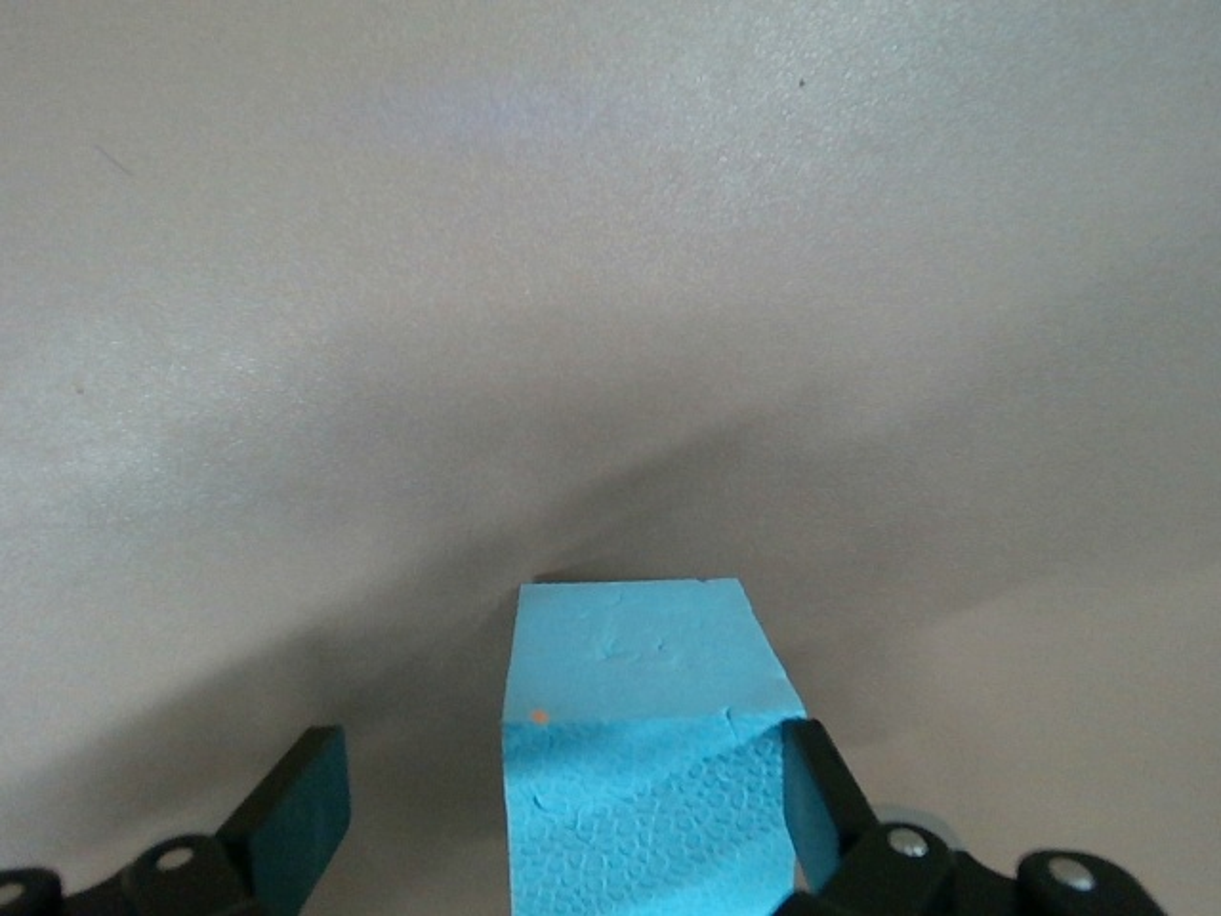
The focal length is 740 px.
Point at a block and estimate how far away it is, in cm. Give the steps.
Pixel: (651, 695)
Opposite edges: (504, 748), (781, 748)
Apparent size = 781 - 504 = 277 px
Physical size ≈ 5.3 cm
Distance from the camera = focal length * physical size / apparent size = 740 * 5.3 / 277 = 14.2 cm
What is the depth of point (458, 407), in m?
0.187
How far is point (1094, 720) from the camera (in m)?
0.206
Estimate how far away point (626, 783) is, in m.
0.142
